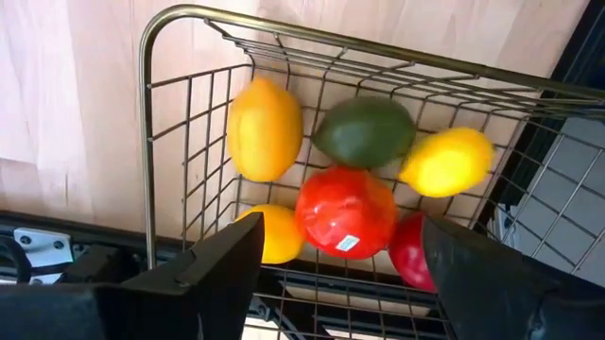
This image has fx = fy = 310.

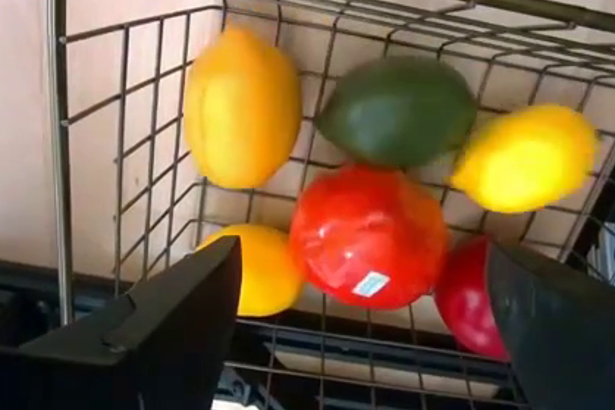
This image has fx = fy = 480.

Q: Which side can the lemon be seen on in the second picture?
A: right
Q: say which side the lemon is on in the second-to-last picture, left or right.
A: right
